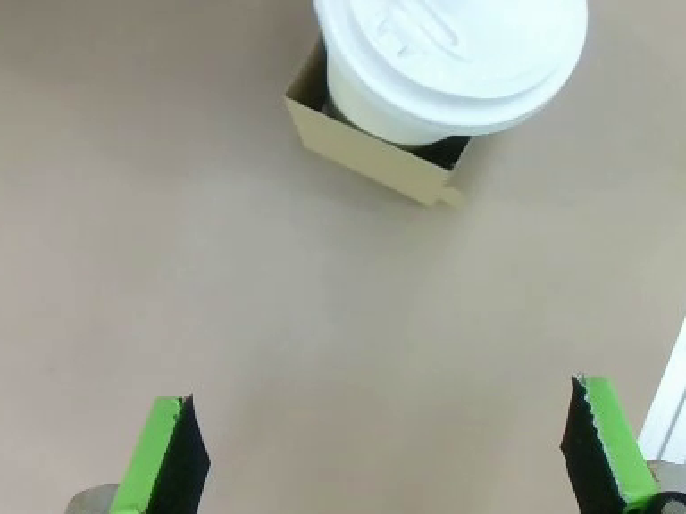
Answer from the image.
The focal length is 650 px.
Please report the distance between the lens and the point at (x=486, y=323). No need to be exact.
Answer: 37 centimeters
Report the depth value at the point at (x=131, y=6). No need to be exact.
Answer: 37 centimeters
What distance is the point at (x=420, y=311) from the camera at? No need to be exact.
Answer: 37 centimeters
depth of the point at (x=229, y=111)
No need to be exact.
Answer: 37 centimeters
